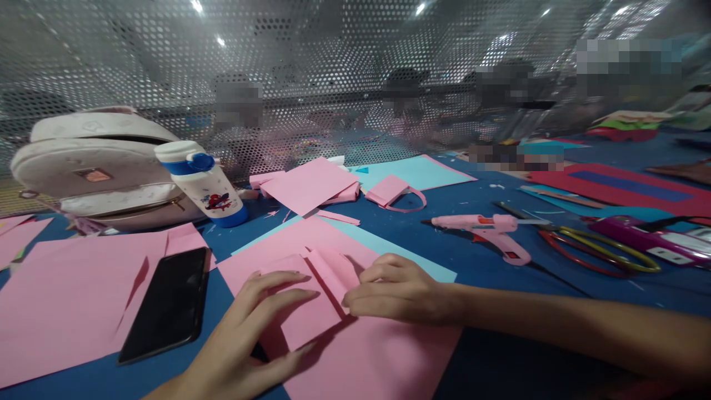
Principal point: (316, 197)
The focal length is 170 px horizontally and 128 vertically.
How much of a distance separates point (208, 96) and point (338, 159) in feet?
2.66

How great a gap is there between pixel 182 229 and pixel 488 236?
20.99 inches

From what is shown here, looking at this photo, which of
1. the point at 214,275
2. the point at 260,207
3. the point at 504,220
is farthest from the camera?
the point at 260,207

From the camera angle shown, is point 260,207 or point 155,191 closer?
point 155,191

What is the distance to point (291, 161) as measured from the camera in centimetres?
59.8

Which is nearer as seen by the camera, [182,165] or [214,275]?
[182,165]

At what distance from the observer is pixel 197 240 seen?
0.34 m

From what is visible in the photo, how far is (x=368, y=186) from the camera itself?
0.46 metres

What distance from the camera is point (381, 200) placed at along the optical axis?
15.04 inches

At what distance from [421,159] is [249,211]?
0.59m

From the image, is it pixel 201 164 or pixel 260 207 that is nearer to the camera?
pixel 201 164

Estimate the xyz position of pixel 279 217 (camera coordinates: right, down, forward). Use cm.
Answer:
(-8.4, 6.1, 38.7)

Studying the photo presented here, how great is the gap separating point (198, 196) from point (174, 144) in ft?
0.36

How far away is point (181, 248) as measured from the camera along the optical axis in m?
0.32

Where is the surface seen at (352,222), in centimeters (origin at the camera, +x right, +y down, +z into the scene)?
(7.4, 6.9, 36.1)

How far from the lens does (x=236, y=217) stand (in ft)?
1.20

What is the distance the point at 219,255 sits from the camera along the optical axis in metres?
0.31

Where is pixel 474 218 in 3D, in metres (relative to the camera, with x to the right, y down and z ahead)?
(0.242, 0.044, 0.265)

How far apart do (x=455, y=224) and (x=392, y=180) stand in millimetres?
181

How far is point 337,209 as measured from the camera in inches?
15.70

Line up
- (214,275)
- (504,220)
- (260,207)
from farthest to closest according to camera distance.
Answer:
(260,207)
(214,275)
(504,220)

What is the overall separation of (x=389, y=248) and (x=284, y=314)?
0.21 m

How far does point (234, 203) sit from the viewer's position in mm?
343
